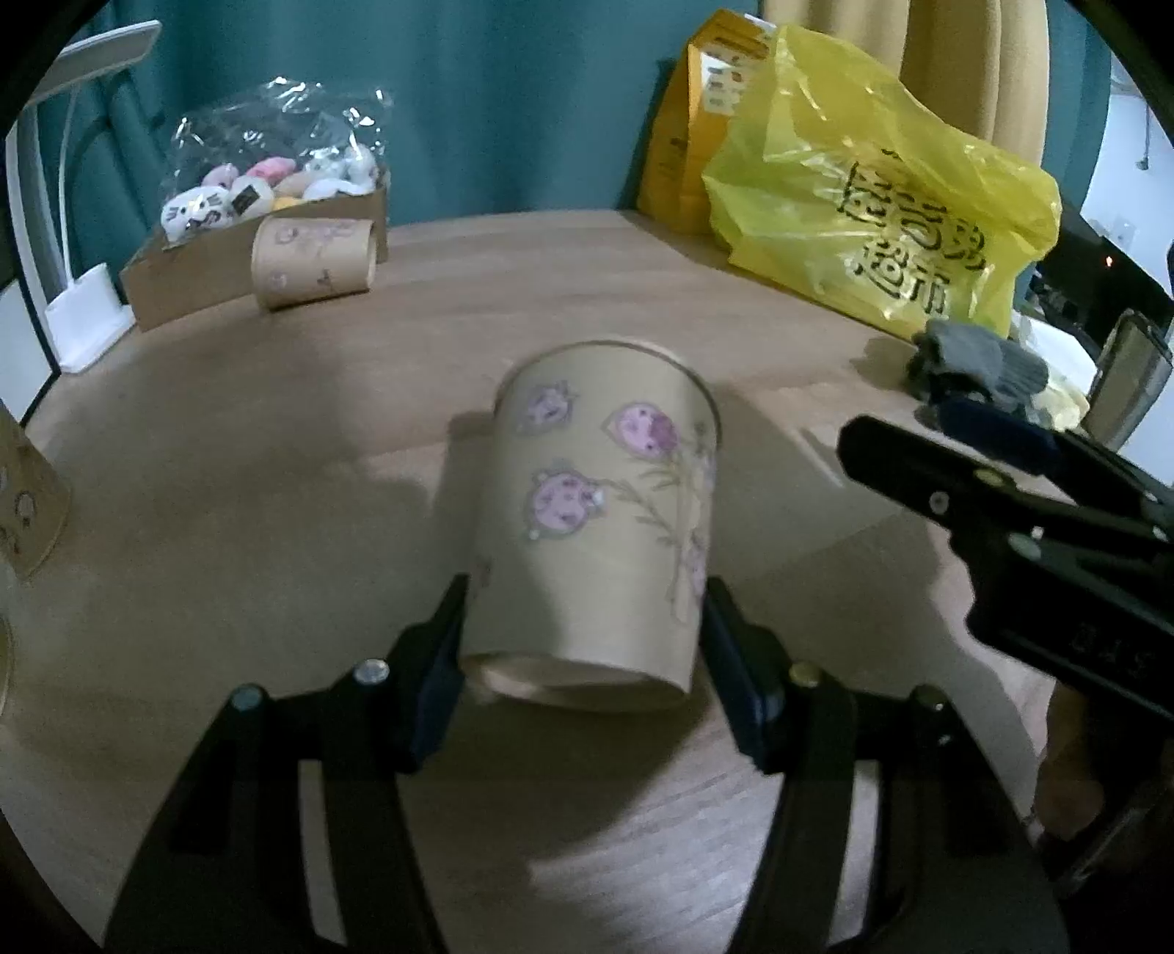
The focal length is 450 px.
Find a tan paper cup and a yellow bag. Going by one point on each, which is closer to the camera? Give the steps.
Tan paper cup: pixel (593, 534), depth ≈ 9.0 cm
Yellow bag: pixel (841, 194), depth ≈ 27.5 cm
Comparison: 9.0 < 27.5
Closer: tan paper cup
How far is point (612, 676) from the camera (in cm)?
8.4
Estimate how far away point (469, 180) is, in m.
0.390
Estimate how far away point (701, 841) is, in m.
0.092
